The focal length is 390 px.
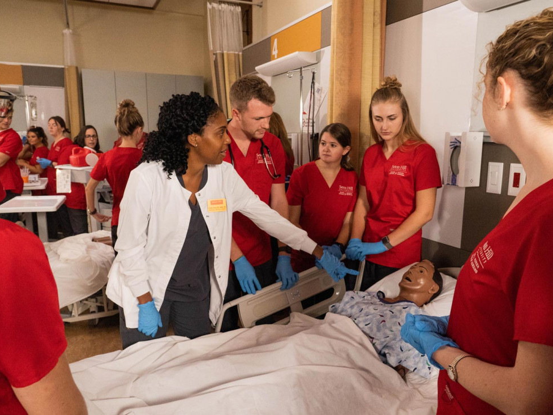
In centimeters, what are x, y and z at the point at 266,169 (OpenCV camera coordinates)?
(-6, -23, 232)

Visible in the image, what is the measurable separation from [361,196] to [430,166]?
0.51m

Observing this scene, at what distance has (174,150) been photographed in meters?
1.72

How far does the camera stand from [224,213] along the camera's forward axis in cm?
187

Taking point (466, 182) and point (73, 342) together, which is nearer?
point (466, 182)

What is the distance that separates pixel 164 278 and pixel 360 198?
133cm

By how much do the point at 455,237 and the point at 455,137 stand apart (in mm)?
596

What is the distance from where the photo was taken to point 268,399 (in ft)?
4.77

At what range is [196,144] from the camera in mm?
1738

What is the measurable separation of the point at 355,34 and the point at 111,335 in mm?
2891

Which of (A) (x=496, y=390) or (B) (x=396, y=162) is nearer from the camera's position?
(A) (x=496, y=390)

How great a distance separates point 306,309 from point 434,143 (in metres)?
1.31

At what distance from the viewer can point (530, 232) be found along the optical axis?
64 cm

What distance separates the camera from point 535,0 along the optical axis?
180cm

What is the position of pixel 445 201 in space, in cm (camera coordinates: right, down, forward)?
(105, -4, 240)

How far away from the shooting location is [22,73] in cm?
590

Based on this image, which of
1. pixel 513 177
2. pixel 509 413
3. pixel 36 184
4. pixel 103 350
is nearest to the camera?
pixel 509 413

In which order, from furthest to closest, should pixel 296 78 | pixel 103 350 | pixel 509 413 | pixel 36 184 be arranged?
pixel 36 184 → pixel 296 78 → pixel 103 350 → pixel 509 413

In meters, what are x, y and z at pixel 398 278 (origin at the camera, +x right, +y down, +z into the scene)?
(0.70, 0.41, 2.24)

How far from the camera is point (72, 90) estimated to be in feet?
19.9

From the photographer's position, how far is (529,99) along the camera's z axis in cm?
71

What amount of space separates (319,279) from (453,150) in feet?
3.59
